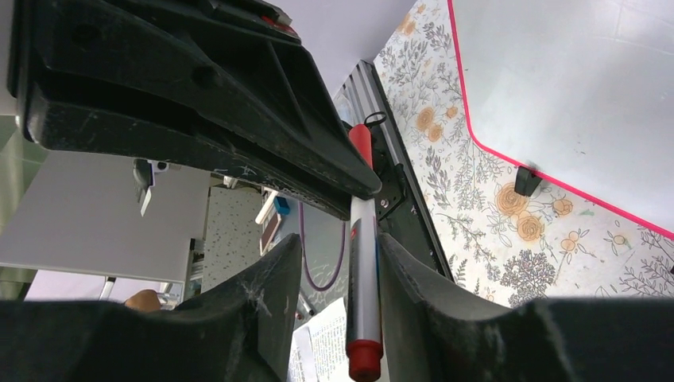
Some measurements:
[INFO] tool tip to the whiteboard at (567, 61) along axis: 0.166 metres
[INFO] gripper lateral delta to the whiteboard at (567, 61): 0.177 metres to the right
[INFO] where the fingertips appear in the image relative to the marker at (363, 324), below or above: above
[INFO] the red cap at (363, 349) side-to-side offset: 0.007 metres to the right
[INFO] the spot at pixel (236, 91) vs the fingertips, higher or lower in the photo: higher
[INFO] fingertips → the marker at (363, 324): 0.055 metres
